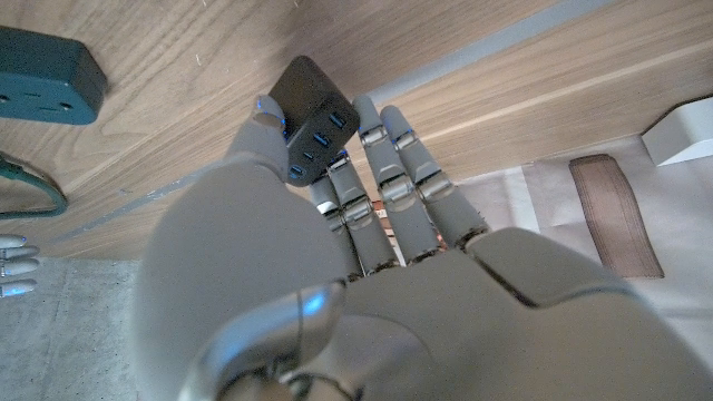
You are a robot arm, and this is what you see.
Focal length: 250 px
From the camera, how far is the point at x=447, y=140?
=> 31.2 cm or so.
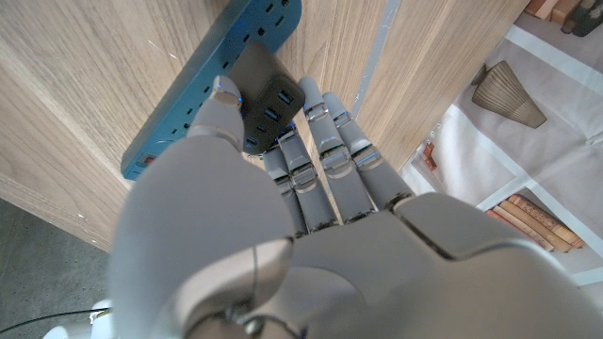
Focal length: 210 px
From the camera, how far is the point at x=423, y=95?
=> 39.9 cm or so.
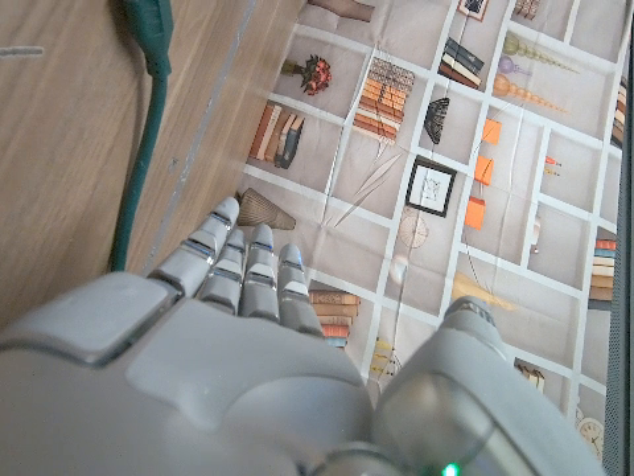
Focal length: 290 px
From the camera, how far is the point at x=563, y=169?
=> 74.8 cm or so.
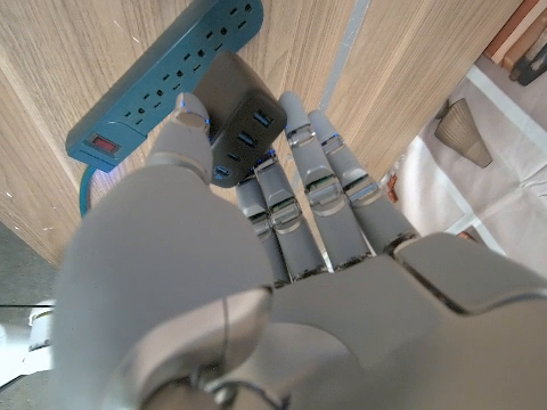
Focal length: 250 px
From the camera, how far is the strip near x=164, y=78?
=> 24.9 cm or so.
